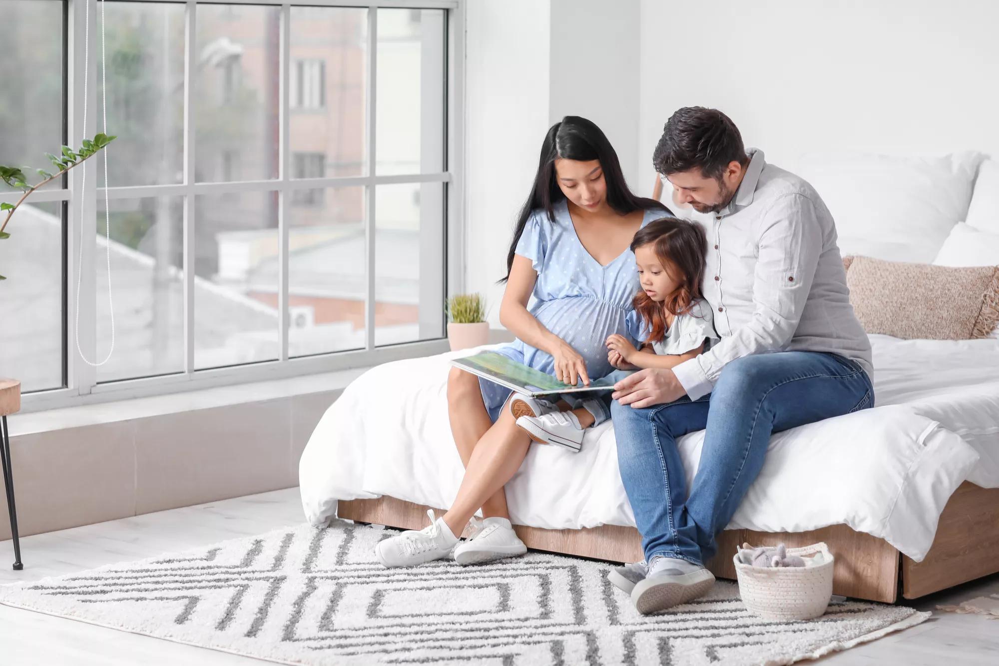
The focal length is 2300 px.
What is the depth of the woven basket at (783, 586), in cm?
455.3
